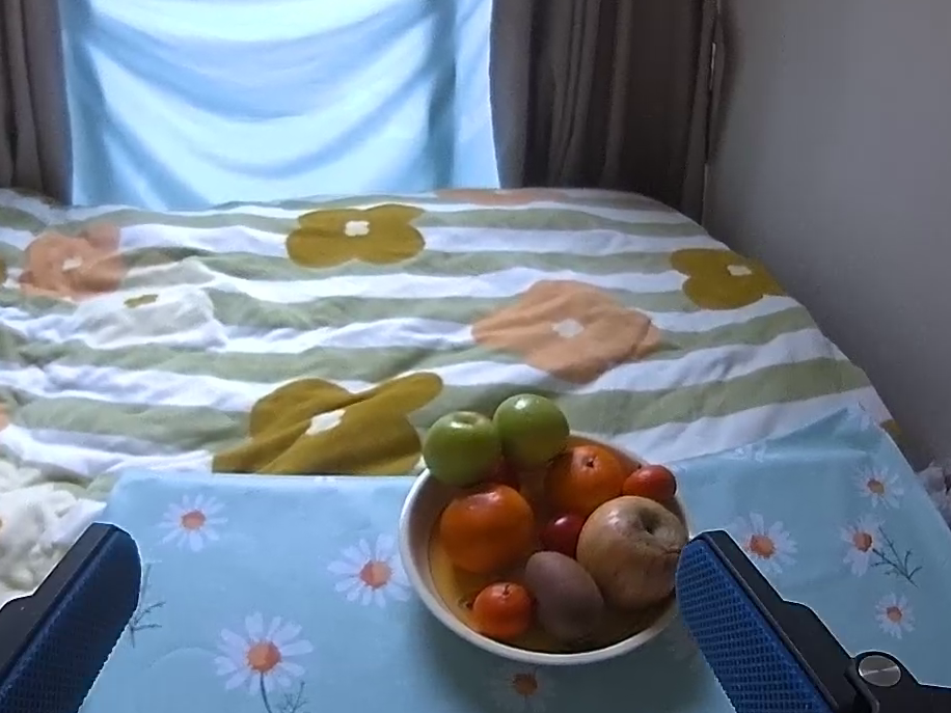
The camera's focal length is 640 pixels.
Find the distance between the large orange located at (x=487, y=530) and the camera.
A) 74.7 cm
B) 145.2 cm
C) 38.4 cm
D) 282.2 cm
C) 38.4 cm
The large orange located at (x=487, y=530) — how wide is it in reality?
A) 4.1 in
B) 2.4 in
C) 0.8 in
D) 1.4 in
B) 2.4 in
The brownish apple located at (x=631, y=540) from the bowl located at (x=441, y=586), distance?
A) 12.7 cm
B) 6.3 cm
A) 12.7 cm
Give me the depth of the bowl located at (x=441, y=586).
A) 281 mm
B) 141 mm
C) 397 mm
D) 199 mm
C) 397 mm
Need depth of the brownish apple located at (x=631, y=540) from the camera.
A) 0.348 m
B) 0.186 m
A) 0.348 m
